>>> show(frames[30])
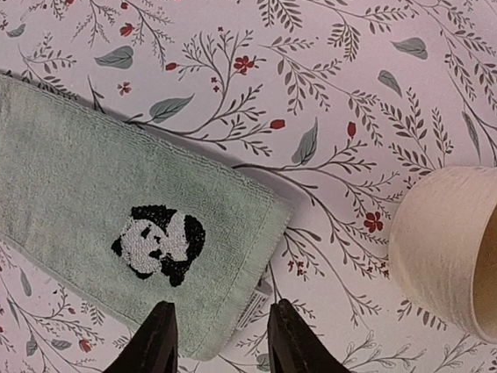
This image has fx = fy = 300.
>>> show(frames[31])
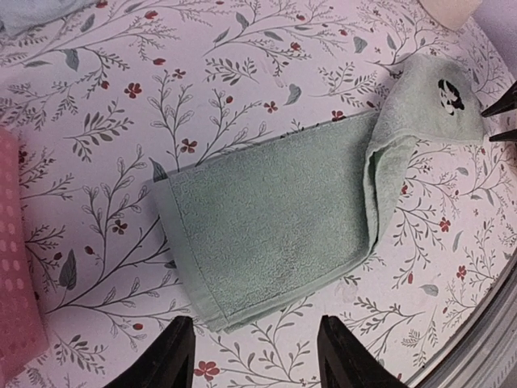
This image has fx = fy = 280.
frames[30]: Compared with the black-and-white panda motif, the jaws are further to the right in the image.
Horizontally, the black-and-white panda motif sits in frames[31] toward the right.
